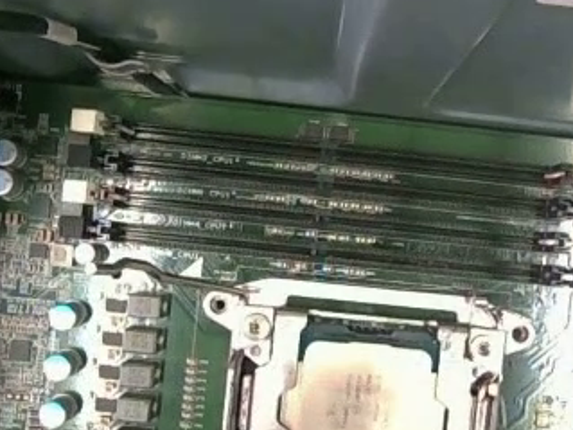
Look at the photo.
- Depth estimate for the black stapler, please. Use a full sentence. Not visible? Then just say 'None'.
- None
- Where in the image do you see the cpu, and how far from the camera (in meters)? Not visible? Then just say 'None'.
- 352,407, 0.213m
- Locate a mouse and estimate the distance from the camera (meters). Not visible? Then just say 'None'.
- None
- What is the depth value of point 329,268? Use a full sentence.
- Point 329,268 has a depth from the camera of 0.222m.
